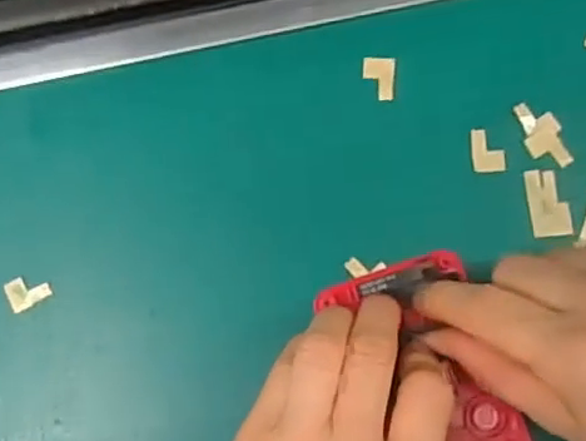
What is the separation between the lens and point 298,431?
24.0 centimetres

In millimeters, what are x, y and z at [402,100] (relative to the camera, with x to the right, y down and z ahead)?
(70, -75, 477)

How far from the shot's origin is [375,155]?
486 millimetres

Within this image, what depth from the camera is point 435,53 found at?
1.523 feet

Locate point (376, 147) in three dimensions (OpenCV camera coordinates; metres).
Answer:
(0.054, -0.047, 0.485)

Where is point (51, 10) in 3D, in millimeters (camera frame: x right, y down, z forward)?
(-104, -90, 320)

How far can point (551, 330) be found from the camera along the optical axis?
23.9 cm

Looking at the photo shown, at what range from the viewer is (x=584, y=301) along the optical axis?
0.239m

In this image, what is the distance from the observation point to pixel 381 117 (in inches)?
18.97

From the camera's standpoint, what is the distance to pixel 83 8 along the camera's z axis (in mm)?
322

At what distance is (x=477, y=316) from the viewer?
0.257 meters

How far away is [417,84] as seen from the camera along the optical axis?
0.472 metres

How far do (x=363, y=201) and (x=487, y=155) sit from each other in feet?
0.614

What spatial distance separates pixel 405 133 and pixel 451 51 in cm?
5.6
